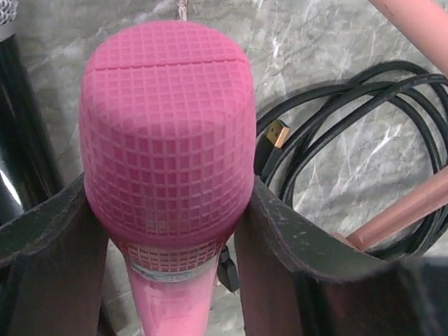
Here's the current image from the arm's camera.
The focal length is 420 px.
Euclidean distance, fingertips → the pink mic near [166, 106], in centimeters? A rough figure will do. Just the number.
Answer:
7
